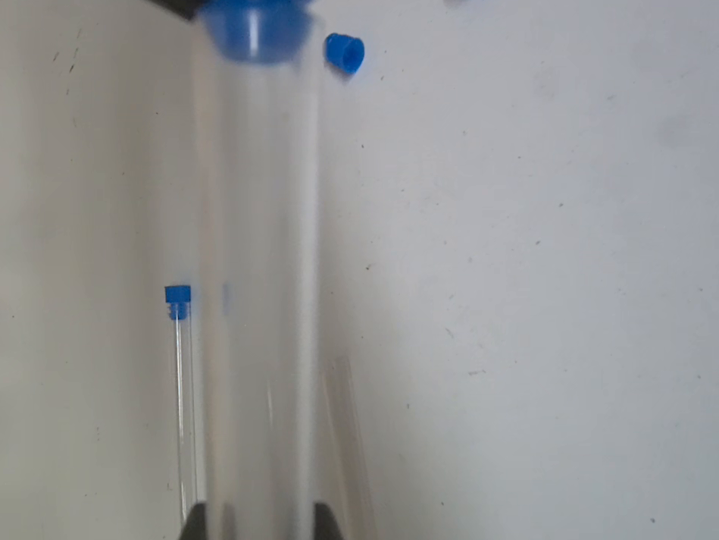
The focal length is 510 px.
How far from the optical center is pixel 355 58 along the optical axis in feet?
0.871

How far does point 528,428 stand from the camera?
0.716ft

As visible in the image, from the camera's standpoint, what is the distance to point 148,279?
340mm

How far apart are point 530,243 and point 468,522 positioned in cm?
11.0

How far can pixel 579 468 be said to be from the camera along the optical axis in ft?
0.688

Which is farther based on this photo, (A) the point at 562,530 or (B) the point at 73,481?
(B) the point at 73,481

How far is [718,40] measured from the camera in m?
0.199

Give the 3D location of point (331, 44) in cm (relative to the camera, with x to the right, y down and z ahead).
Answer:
(-1.7, -11.3, 26.8)

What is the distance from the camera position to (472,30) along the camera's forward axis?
240 mm

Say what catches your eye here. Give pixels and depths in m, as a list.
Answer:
- capped tube [183,402]: 0.313 m

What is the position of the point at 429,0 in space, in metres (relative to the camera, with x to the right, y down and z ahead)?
(0.032, -0.123, 0.252)

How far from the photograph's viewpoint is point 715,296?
19.5cm

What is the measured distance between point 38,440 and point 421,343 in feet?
1.161

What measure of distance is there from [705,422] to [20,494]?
47.9 cm

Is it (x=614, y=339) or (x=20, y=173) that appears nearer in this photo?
(x=614, y=339)

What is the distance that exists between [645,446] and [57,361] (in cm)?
39.8

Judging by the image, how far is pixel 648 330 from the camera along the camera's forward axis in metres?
0.202

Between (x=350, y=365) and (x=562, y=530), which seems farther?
(x=350, y=365)
